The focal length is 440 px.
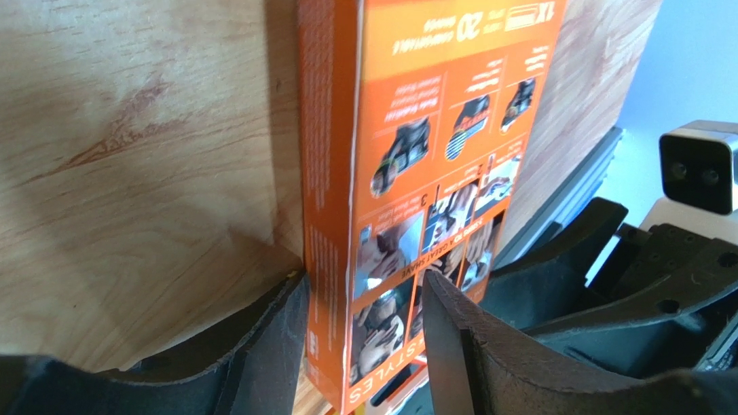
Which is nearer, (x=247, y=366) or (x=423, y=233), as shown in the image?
(x=247, y=366)

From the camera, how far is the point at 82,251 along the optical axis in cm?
8.8

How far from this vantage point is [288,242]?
139 mm

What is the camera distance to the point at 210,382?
6.1 cm

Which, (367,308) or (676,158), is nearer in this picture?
(367,308)

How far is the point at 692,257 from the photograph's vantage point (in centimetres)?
21.1

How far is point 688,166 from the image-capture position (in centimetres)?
23.3

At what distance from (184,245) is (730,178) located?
24.6 cm

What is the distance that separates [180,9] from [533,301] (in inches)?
8.81

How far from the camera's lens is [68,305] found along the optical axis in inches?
3.55

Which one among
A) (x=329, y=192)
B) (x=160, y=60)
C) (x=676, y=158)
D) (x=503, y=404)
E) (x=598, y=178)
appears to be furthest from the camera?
(x=598, y=178)

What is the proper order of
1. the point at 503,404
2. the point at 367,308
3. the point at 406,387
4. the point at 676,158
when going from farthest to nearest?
1. the point at 676,158
2. the point at 406,387
3. the point at 367,308
4. the point at 503,404

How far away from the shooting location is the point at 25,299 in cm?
8.3

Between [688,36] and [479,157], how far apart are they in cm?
46.5

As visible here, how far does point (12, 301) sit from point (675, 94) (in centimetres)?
62.1

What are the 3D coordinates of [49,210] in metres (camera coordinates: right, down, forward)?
(-0.059, 0.001, 0.080)

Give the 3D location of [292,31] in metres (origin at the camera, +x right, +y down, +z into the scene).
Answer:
(-0.018, -0.042, 0.108)

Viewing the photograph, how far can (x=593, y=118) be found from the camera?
0.406 m

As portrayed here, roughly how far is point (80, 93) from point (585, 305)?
256 mm

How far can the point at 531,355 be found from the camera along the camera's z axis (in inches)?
3.06

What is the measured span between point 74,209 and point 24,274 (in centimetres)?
1.5

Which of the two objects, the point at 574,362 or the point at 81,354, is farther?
the point at 81,354

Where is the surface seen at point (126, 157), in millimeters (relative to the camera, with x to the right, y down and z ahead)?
(-49, -10, 88)
